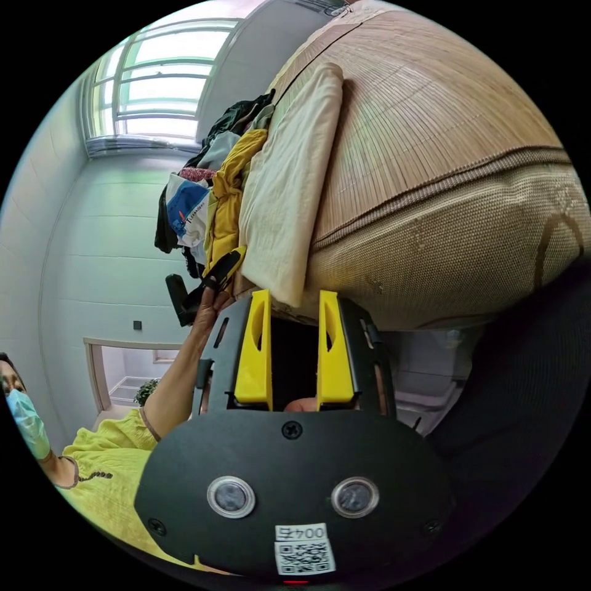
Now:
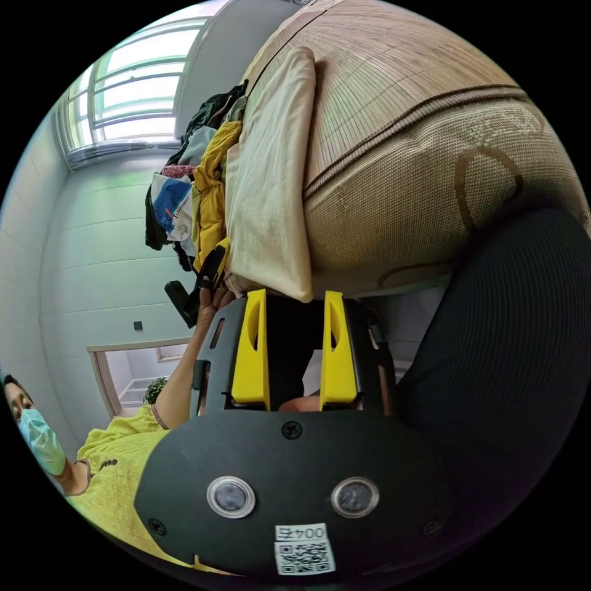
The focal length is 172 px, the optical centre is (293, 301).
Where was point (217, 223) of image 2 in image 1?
[232, 234]
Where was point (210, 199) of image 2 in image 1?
[227, 208]
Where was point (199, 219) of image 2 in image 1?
[213, 227]
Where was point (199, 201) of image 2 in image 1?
[216, 208]
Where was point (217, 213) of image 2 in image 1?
[233, 224]
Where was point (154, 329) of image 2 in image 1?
[154, 331]
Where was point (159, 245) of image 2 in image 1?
[169, 248]
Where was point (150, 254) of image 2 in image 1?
[158, 255]
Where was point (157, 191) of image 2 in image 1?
[173, 192]
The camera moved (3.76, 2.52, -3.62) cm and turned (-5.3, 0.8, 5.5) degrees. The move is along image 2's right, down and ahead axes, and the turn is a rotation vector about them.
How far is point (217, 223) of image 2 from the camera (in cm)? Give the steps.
In image 1: (232, 234)
Lens distortion: too large to triangulate
Depth ≈ 58.1 cm
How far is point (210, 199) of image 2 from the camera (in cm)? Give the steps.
In image 1: (227, 208)
Lens distortion: too large to triangulate
Depth ≈ 56.3 cm
